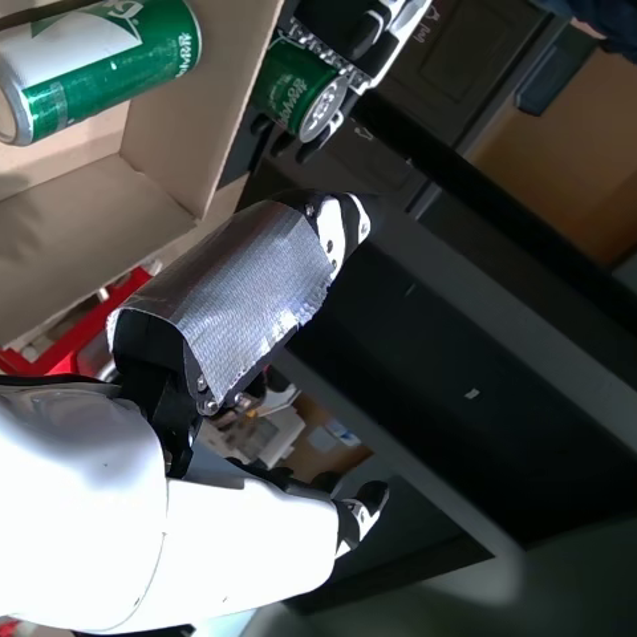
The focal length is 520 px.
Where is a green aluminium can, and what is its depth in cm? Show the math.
Position in the image: (300, 89)
Edges: (274, 118), (318, 58)
Size in the image = sqrt((318 - 274)^2 + (118 - 58)^2) = 74 px
Real size ≈ 4.9 cm
Distance = focal length * real size / size in the image = 520 * 4.9 / 74 = 34.4 cm
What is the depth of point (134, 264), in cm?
36.5
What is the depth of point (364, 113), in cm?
69.9
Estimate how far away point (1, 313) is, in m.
0.303
